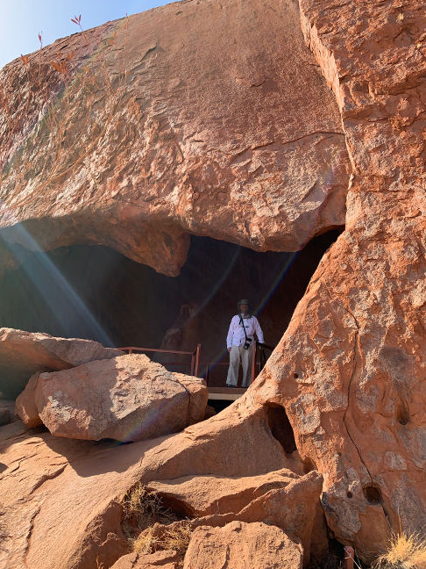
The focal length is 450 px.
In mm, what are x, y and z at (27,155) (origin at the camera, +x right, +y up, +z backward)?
(-2920, 2022, -7035)

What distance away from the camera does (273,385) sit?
4078 millimetres

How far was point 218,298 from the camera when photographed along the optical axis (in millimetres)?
9148

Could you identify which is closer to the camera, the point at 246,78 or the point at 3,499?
the point at 3,499

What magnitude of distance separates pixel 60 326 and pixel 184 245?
12.7 ft

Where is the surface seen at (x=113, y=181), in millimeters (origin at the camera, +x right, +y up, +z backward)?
(-1284, 1329, -5766)

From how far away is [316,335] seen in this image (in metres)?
4.04

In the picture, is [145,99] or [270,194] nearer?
[270,194]

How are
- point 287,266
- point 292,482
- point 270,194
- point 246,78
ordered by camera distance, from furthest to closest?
point 287,266 > point 246,78 > point 270,194 > point 292,482

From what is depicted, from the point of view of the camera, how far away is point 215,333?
9.00m

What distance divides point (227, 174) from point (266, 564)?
3.75m

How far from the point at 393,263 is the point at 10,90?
290 inches

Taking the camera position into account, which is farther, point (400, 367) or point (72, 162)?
point (72, 162)

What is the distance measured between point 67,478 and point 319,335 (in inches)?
101

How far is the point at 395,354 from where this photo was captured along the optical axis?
150 inches

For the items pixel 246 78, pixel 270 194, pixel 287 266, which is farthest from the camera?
pixel 287 266

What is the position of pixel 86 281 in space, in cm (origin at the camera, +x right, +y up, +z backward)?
(-247, 6, -871)

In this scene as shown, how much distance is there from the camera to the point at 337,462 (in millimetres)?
3652

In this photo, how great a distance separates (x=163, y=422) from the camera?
4.41 m

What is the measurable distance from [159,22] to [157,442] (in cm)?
632

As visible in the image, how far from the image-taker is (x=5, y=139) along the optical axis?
763 centimetres

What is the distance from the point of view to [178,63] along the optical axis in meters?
6.21

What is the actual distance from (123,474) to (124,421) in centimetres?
56
